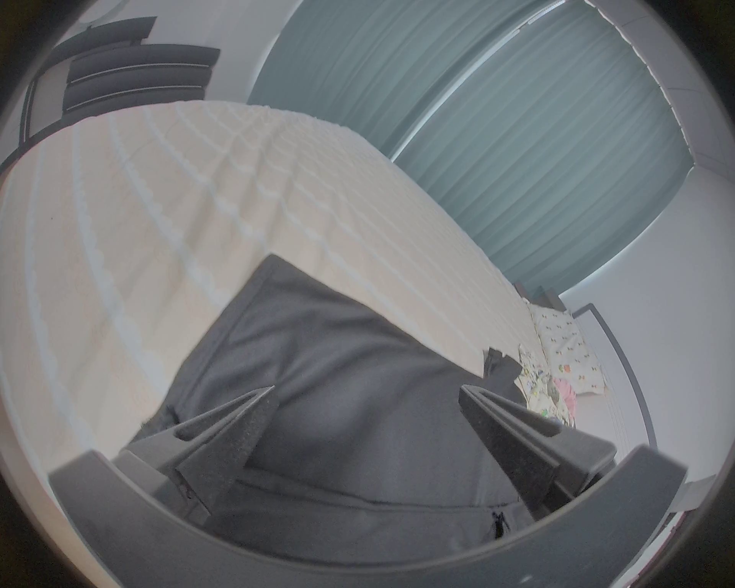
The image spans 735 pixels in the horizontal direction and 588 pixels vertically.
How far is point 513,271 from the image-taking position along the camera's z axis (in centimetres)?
144.7

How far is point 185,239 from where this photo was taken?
147mm

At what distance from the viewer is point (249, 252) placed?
0.186 m

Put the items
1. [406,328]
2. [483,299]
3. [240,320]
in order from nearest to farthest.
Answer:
[240,320] → [406,328] → [483,299]

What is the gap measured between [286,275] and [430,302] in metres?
0.259

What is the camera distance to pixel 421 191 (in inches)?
38.27

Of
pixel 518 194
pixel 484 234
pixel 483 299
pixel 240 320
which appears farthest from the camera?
pixel 484 234

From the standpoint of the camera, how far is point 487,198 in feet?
3.982

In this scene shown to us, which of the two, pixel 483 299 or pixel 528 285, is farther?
pixel 528 285

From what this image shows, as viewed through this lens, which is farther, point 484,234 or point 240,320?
point 484,234

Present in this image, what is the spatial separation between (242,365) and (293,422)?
0.055 meters

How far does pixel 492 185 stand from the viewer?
1151 millimetres

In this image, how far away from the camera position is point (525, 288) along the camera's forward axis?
149.4 cm

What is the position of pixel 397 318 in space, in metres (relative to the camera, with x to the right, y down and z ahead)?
(0.042, 0.034, 0.272)

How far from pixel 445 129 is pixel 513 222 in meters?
0.823

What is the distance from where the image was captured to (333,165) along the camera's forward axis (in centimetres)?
45.7

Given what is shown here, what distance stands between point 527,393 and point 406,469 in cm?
49.2

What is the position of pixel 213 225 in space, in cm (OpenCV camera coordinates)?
(-16.3, -7.3, 17.4)

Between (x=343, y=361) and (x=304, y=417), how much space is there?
0.063 metres

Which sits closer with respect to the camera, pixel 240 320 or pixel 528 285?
pixel 240 320

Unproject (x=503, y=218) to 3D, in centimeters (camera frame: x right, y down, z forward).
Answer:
(102.4, -56.2, 124.6)

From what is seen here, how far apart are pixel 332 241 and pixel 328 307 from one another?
12.1 cm

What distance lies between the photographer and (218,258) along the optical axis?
161 mm
